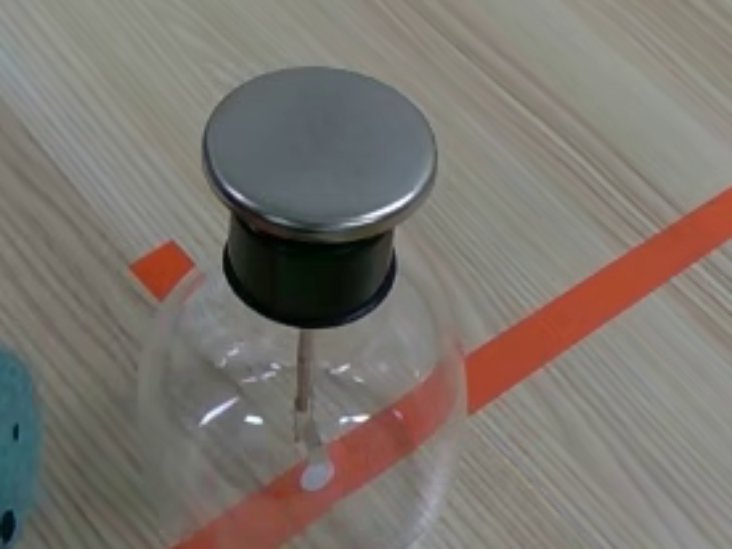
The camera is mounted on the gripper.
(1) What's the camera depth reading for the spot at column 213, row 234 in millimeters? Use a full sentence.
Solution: The z-distance from the camera to the spot at column 213, row 234 is 409mm.
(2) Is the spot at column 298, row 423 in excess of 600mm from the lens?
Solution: Nope.
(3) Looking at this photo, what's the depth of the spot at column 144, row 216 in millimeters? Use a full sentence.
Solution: The distance between the lens and the spot at column 144, row 216 is 412mm.
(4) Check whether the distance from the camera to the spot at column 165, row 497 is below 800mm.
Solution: Yep.
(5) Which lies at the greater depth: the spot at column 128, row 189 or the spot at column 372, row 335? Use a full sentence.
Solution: When the spot at column 128, row 189 and the spot at column 372, row 335 are compared by camera distance, the farther is the spot at column 128, row 189.
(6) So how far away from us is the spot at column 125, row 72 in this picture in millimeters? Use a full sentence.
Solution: The distance from the camera to the spot at column 125, row 72 comes out to 457mm.
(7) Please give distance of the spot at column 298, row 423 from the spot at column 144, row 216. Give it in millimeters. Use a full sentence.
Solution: In the real scene, the spot at column 298, row 423 and the spot at column 144, row 216 are separated by 173mm, point to point.
